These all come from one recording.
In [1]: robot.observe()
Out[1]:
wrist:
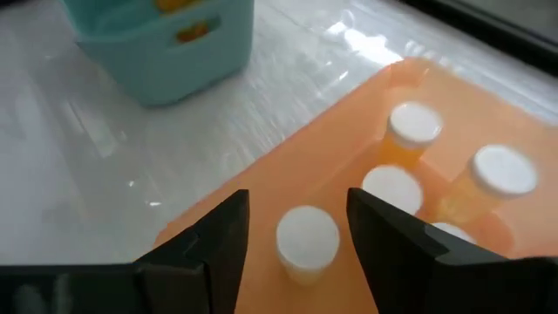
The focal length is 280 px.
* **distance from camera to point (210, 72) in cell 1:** 23.4 cm
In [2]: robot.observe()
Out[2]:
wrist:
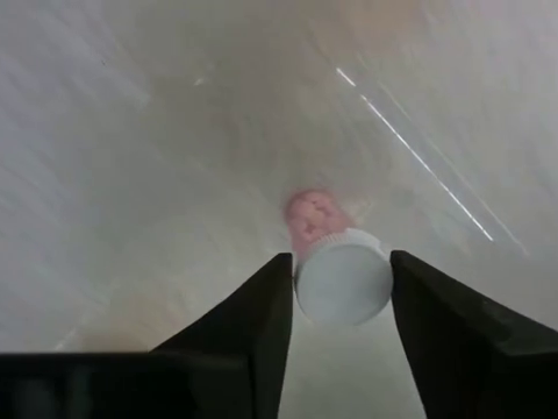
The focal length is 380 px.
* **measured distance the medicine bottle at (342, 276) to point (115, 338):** 12.1 cm
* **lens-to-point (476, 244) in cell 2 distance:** 16.5 cm
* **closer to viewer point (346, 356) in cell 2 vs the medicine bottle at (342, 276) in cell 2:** The medicine bottle at (342, 276) in cell 2
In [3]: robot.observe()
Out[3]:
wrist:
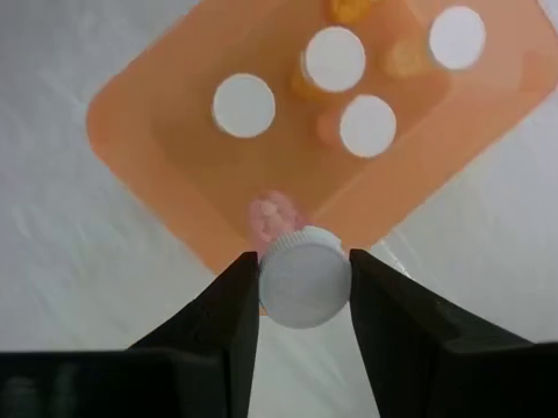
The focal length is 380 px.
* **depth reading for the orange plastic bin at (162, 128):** 22.1 cm
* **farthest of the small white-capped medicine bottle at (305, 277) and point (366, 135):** Point (366, 135)
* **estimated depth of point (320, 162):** 23.4 cm
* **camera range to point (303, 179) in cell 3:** 23.5 cm
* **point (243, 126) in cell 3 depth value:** 16.1 cm
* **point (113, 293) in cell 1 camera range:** 3.6 cm
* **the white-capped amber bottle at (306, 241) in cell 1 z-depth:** 11.6 cm
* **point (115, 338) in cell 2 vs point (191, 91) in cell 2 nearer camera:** Point (191, 91) in cell 2
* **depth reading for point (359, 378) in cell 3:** 26.8 cm
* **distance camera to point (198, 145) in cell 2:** 15.1 cm
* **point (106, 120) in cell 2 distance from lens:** 14.7 cm
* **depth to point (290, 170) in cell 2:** 15.4 cm
